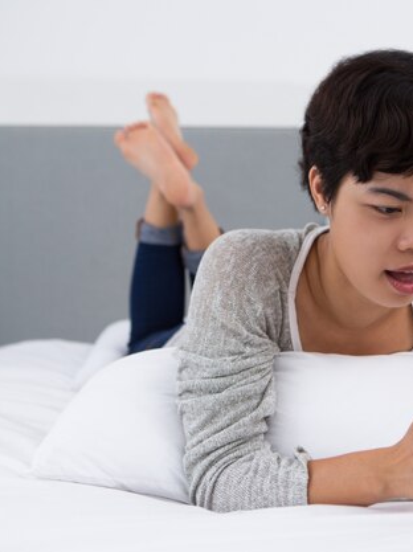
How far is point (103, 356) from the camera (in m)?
2.025
